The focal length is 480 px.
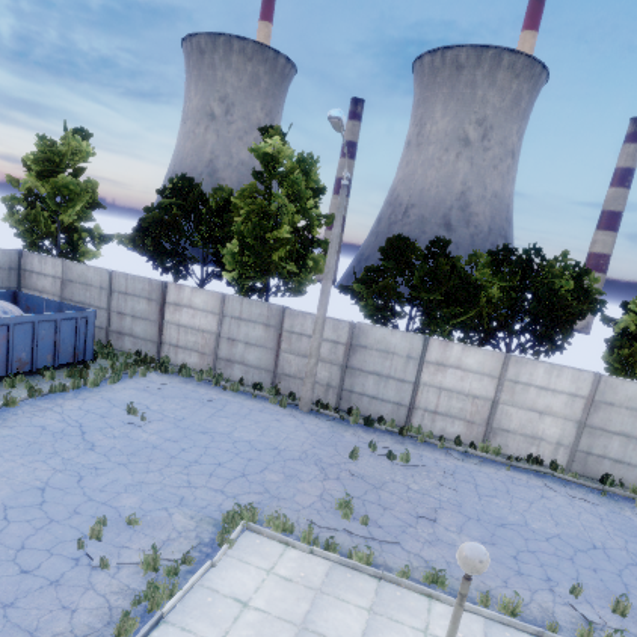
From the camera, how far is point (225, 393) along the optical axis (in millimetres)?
19225

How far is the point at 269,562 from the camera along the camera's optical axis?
9112 mm

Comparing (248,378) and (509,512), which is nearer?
(509,512)

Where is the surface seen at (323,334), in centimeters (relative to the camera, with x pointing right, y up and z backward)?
(19, -72, -1937)

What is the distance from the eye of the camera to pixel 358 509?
11.8m

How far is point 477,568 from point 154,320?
19629 millimetres

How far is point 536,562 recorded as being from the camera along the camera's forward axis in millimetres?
10896

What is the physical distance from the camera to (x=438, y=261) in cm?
2089

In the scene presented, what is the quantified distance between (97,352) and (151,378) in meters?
3.16

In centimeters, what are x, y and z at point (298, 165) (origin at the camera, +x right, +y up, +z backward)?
(-88, 624, -2076)

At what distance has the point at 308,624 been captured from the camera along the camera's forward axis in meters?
7.68

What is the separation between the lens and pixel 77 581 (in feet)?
25.1

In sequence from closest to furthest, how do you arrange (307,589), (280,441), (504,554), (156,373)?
1. (307,589)
2. (504,554)
3. (280,441)
4. (156,373)

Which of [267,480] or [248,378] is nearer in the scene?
[267,480]

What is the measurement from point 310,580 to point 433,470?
728cm

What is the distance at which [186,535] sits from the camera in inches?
374

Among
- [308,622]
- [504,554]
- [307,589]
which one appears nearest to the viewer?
[308,622]

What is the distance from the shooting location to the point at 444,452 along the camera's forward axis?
17026 mm

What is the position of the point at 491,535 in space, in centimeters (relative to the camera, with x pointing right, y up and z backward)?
(432, -547, -1177)

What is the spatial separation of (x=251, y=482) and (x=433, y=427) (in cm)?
882

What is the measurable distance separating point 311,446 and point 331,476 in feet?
6.77

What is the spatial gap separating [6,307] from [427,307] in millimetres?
17552

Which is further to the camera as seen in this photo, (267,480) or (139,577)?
(267,480)
